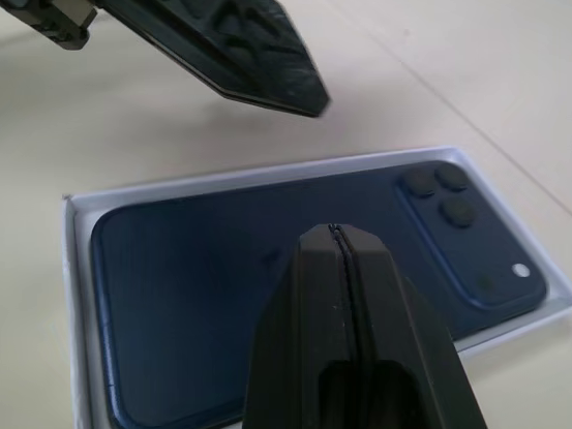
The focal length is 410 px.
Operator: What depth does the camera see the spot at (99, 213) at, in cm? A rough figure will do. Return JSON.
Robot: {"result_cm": 15}
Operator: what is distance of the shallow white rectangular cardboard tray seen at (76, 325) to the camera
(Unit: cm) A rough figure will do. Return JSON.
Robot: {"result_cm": 12}
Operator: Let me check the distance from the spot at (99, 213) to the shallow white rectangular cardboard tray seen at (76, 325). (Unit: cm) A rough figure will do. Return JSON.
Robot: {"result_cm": 4}
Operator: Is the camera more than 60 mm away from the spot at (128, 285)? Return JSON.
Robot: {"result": true}
